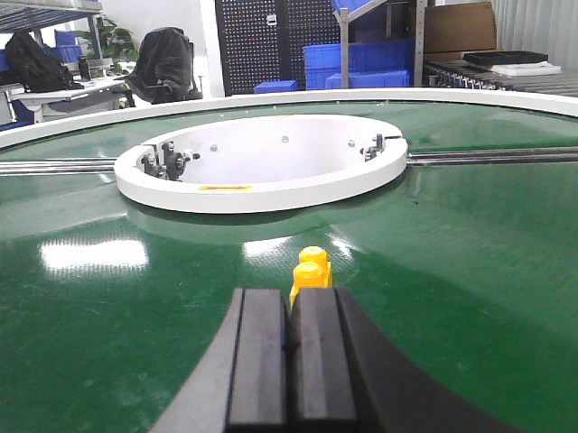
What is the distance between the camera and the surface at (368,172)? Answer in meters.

0.693 m

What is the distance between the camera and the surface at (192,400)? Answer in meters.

0.080 m

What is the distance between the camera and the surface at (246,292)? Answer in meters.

0.112 m

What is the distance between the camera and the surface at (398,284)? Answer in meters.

0.455 m

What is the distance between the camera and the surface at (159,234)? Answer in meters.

0.616 m

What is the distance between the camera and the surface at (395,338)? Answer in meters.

0.378 m

